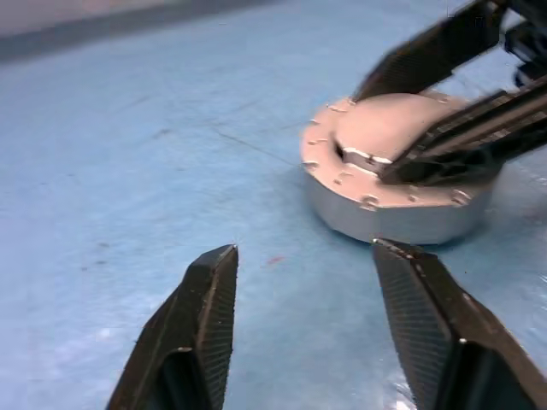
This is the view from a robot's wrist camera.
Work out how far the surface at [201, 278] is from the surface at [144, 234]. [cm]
9.6
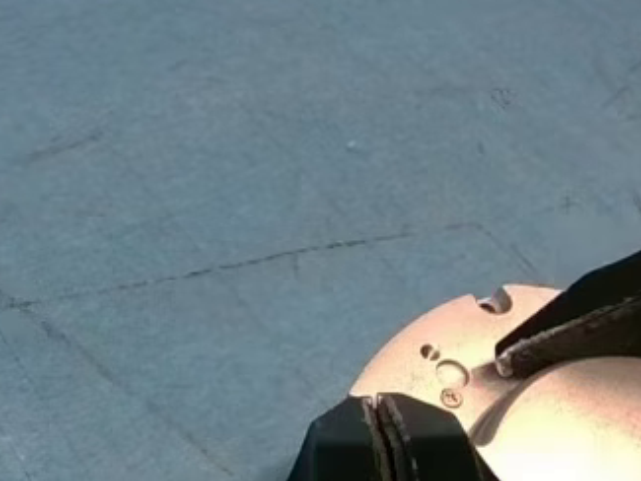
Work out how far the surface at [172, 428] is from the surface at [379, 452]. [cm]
7.2
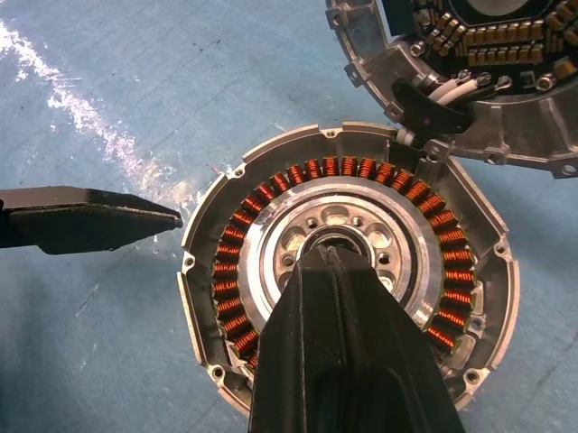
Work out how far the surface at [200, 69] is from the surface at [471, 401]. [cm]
20.2
